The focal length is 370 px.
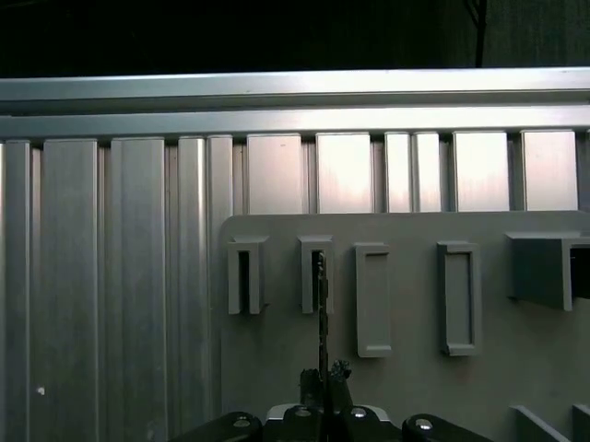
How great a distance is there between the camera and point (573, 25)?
102.7cm

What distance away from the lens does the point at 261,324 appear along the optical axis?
0.657 feet

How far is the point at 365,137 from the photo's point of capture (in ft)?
0.679

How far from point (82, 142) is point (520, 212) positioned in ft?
0.822

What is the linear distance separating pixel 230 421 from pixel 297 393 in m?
0.104

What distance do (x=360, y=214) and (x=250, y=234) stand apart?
6.2 centimetres

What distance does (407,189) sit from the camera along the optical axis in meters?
0.207

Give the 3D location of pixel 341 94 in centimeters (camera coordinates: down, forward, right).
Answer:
(-7.4, 20.6, 2.7)

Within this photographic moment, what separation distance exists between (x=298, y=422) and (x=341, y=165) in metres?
0.138

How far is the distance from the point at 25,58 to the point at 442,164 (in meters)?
1.235

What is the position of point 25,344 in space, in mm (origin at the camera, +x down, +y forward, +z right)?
(68, 205, -152)

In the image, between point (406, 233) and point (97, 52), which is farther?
point (97, 52)

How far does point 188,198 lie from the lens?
0.207m

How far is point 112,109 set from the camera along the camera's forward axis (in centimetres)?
21.0

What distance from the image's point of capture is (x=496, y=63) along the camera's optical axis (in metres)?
1.013

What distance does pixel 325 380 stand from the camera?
0.144m

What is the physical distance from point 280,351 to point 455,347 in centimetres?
9.2

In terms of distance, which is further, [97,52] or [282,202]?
[97,52]

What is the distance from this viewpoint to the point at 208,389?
0.205 m

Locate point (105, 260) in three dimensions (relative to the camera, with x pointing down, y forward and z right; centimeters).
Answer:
(1.9, 20.6, -10.7)
